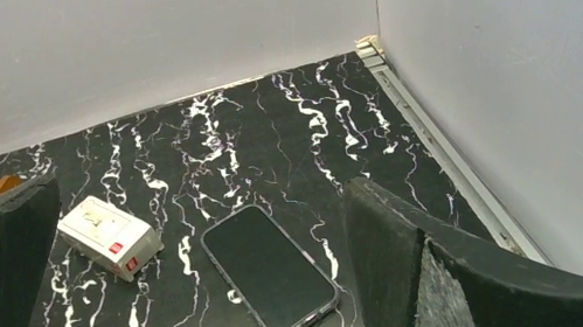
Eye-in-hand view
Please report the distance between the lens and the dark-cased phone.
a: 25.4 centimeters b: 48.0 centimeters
b
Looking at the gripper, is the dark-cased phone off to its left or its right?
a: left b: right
b
